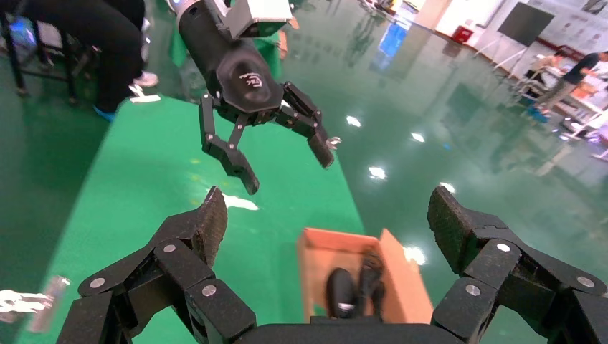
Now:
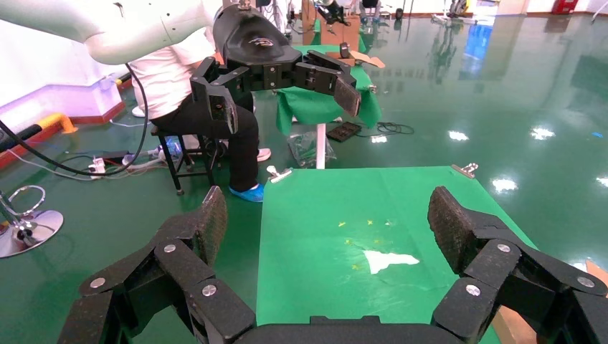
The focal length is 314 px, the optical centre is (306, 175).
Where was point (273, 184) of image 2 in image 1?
[132, 104]
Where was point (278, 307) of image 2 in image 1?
[96, 228]
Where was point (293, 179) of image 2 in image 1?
[158, 106]
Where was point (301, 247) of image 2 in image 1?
[144, 175]
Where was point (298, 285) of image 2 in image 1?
[127, 211]
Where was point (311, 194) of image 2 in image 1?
[174, 126]
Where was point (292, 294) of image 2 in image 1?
[117, 218]
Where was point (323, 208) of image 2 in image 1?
[183, 143]
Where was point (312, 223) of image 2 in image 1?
[165, 154]
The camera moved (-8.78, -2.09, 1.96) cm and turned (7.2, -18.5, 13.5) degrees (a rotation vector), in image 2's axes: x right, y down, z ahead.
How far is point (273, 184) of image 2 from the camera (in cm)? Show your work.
Same point in image 1: (132, 104)
Lens distortion: small
Without the rotation = (132, 104) rotated by (-7.2, 18.5, -13.5) degrees = (243, 176)
Shift in x = 243 − 273 = -30 px
Pixels from centre = 243 − 306 = -63 px
Depth = (focal length × move right − pixels from centre × move ahead) / shift = (314 × (-8.78) − (-63) × 1.96) / (-30) = (-2756.92 − (-123.48)) / (-30) = -2633.44 / (-30) = 87.8 cm
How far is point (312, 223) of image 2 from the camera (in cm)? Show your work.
Same point in image 1: (165, 154)
Lens distortion: small
Without the rotation = (165, 154) rotated by (-7.2, 18.5, -13.5) degrees = (277, 213)
Shift in x = 277 − 312 = -35 px
Pixels from centre = 277 − 306 = -29 px
Depth = (focal length × move right − pixels from centre × move ahead) / shift = (314 × (-8.78) − (-29) × 1.96) / (-35) = (-2756.92 − (-56.84)) / (-35) = -2700.08 / (-35) = 77.1 cm
